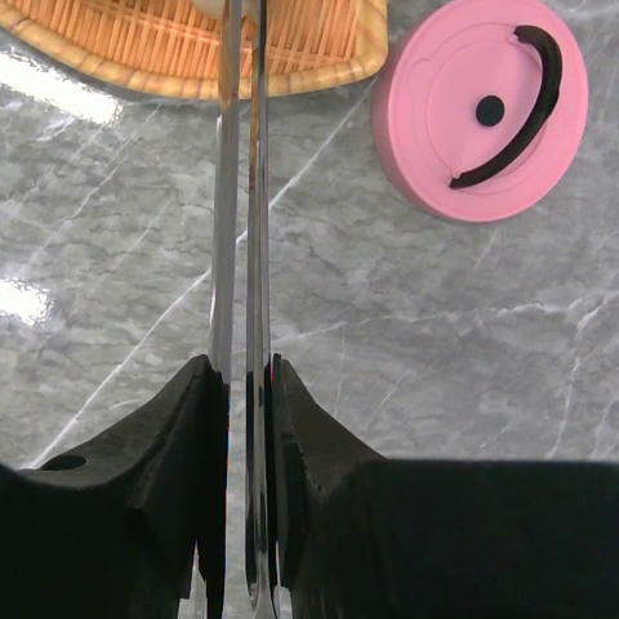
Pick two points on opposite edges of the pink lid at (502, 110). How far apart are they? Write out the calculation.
True size: about 12.5 cm
Edges: (373, 110), (587, 110)
Apparent size = 587 - 373 = 214 px
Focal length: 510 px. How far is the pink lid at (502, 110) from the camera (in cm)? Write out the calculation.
Distance = focal length * true size / apparent size = 510 * 12.5 / 214 = 29.8 cm
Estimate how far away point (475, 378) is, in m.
0.34
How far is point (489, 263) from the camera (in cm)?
32.2
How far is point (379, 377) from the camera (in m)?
0.33
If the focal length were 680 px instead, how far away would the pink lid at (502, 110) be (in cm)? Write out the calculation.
Distance = focal length * true size / apparent size = 680 * 12.5 / 214 = 39.7 cm
